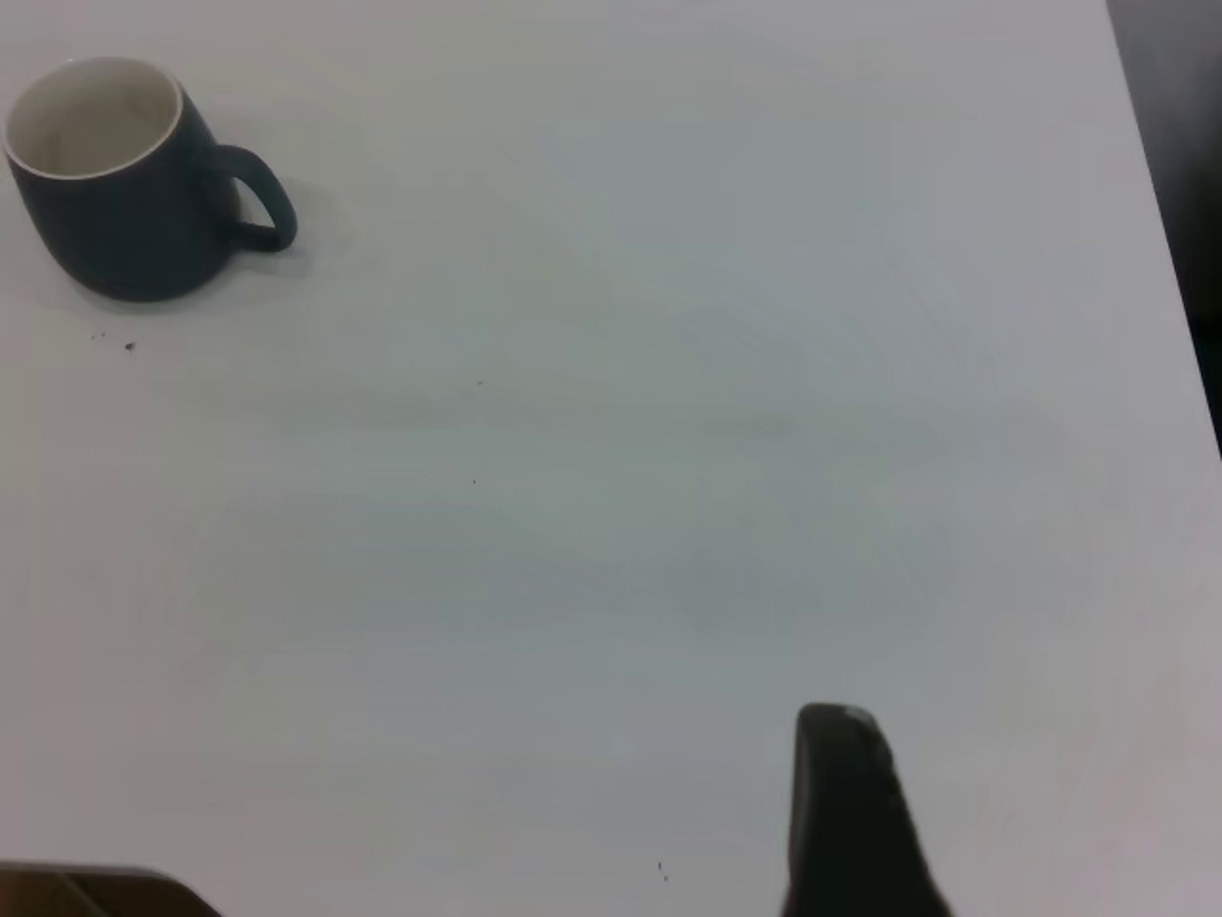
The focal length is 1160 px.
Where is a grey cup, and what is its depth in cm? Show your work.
Location: (121, 201)
Opposite edges: (35, 226), (213, 137)
Apparent size = sqrt((213 - 35)**2 + (226 - 137)**2) = 199 px
Actual size ~ 9.6 cm
Distance = focal length * actual size / apparent size = 1160 * 9.6 / 199 = 56.0 cm
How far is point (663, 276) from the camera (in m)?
0.593
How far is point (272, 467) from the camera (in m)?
0.540
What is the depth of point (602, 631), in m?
0.496
